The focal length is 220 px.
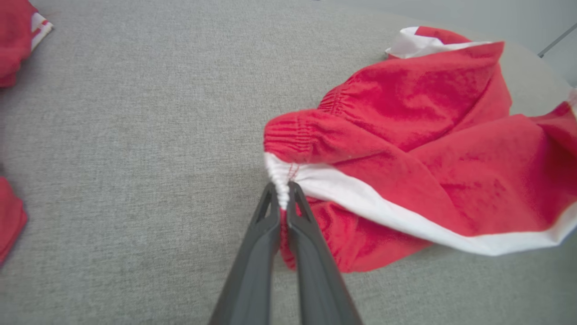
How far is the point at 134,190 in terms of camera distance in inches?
5.31

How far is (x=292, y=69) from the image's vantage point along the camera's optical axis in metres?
0.216

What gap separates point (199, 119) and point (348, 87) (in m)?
0.116

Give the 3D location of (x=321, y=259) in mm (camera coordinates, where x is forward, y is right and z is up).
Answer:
(64, 10, -26)

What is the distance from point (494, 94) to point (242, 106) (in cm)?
20.8

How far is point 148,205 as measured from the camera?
0.133 m

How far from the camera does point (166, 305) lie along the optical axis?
0.380 ft

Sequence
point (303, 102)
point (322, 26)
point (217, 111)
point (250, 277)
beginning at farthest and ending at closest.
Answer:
1. point (322, 26)
2. point (303, 102)
3. point (217, 111)
4. point (250, 277)

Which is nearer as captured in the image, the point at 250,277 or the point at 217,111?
the point at 250,277

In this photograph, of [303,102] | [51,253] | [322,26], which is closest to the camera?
[51,253]

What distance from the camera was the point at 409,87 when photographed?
167 millimetres

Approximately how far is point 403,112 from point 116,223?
0.209m

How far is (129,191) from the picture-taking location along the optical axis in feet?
0.440

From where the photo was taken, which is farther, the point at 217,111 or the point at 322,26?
the point at 322,26

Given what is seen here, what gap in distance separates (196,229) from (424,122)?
17.9 cm

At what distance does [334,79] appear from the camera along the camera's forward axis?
0.222m

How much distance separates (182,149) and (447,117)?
0.201m

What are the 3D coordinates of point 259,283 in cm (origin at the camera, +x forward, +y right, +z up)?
(5.9, -0.8, -3.1)

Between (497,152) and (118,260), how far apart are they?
0.248m

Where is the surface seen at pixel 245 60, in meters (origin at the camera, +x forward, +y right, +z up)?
(0.209, -0.041, 0.106)

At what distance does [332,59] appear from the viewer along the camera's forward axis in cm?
24.0

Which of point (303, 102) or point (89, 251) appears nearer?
point (89, 251)

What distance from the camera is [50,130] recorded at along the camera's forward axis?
14.0 cm
